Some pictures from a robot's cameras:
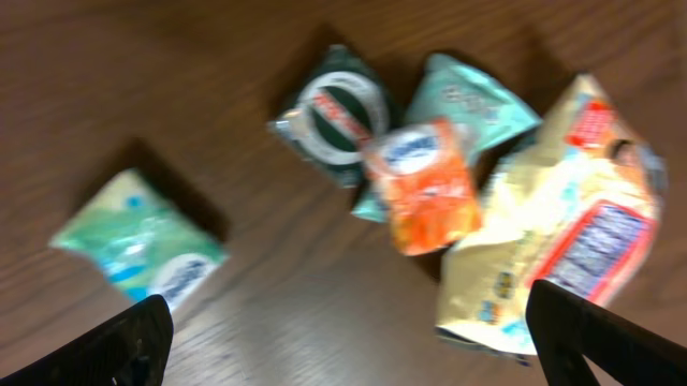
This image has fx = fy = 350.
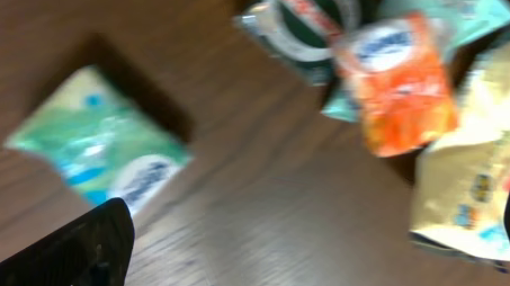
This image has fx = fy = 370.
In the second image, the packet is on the left.
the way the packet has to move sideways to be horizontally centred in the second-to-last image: right.
